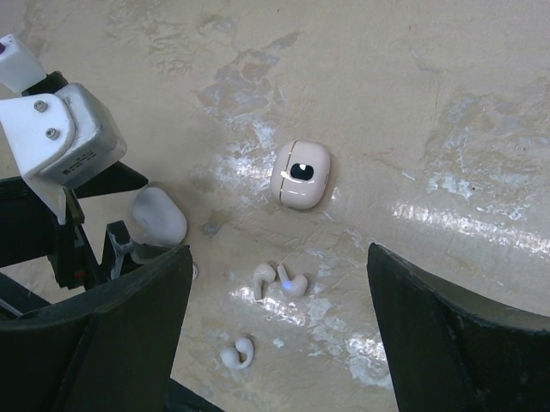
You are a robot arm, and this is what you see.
width (the C-shaped white earbud at column 243, row 345): 1.0 inches
est. distance the C-shaped white earbud at column 243, row 345 to the white stemmed earbud at column 295, row 287: 2.6 inches
